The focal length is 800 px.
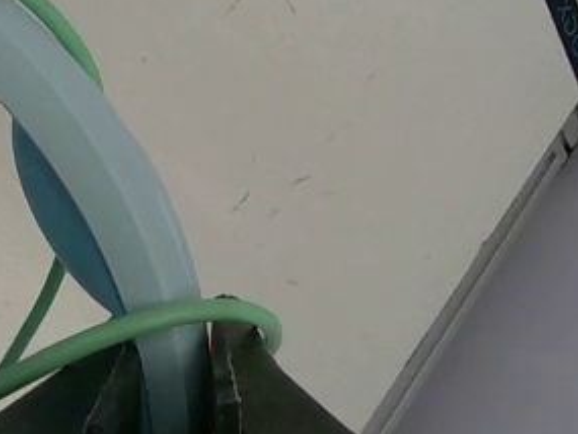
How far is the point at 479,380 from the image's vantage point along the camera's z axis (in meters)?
0.597

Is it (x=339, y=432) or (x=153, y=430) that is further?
(x=153, y=430)

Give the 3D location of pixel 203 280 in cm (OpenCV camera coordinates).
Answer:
(-4.7, 3.4, 42.7)

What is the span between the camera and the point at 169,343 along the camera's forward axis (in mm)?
110

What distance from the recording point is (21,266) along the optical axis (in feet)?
1.169

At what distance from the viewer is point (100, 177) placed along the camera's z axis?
4.14 inches

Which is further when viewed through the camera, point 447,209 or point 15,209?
point 447,209

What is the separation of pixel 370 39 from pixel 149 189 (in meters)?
0.394

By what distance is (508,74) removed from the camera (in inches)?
22.89

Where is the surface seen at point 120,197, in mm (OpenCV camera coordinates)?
(-23, -3, 106)

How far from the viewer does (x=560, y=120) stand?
2.081 feet

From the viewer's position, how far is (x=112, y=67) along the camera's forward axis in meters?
0.374

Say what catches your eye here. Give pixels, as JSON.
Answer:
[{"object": "pale blue band", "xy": [76, 151]}]

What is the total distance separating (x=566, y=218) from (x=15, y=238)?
46.8 cm

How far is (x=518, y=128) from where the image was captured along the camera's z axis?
23.56 inches

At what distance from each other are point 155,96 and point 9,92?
0.294 metres

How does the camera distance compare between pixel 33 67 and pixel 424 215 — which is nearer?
pixel 33 67
